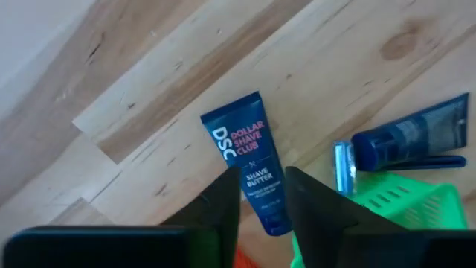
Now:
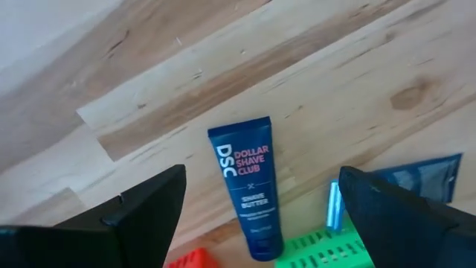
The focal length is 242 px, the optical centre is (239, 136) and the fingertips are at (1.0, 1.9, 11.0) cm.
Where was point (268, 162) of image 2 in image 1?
[265, 137]
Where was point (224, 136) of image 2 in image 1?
[217, 120]
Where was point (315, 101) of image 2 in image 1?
[303, 67]
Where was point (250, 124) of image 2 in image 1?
[240, 103]
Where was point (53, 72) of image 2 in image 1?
[43, 88]
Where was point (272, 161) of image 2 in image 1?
[270, 135]
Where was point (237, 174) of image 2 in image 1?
[237, 154]
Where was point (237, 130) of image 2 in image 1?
[229, 111]
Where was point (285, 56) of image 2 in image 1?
[263, 27]
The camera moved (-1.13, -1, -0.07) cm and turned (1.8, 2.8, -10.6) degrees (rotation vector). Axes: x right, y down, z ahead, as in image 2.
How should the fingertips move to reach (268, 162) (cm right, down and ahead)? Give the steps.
Same point in image 1: (265, 137)
Lens distortion: small
Corrected for the turn = (265, 137) rotated by (-1.8, -2.8, 10.6) degrees = (252, 148)
Parallax in x = 252 − 268 = -16 px
Pixels from centre = 252 − 239 = 13 px
Depth = (focal length × move right − pixels from centre × move ahead) ÷ parallax = (242 × (-1.13) − 13 × (-0.07)) ÷ (-16) = (-273.46 − (-0.91)) ÷ (-16) = -272.55 ÷ (-16) = 17.0 cm
Right of the camera = (x − centre x) × depth ÷ focal length = (268 − 239) × 17.0 ÷ 242 = 2.0 cm
Down from the camera = (y − centre y) × depth ÷ focal length = (162 − 136) × 17.0 ÷ 242 = 1.8 cm
Offset = (right, down, depth) − fingertips = (2.0, 1.8, 17.0) − (1.0, 1.9, 11.0) = (1.0, -0.1, 6.0) cm
Between the fingers? no
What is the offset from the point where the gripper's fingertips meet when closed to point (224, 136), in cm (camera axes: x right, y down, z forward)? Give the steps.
Same point in image 1: (217, 120)
Lens distortion: small
Corrected for the turn = (217, 120) rotated by (-1.8, -2.8, 10.6) degrees = (208, 123)
Parallax in x = 208 − 224 = -16 px
Pixels from centre = 208 − 239 = -31 px
Depth = (focal length × move right − pixels from centre × move ahead) ÷ parallax = (242 × (-1.13) − (-31) × (-0.07)) ÷ (-16) = (-273.46 − 2.17) ÷ (-16) = -275.63 ÷ (-16) = 17.2 cm
Right of the camera = (x − centre x) × depth ÷ focal length = (224 − 239) × 17.2 ÷ 242 = -1.1 cm
Down from the camera = (y − centre y) × depth ÷ focal length = (136 − 136) × 17.2 ÷ 242 = 0.0 cm
Offset = (right, down, depth) − fingertips = (-1.1, 0.0, 17.2) − (1.0, 1.9, 11.0) = (-2.1, -1.9, 6.2) cm
Between the fingers? no
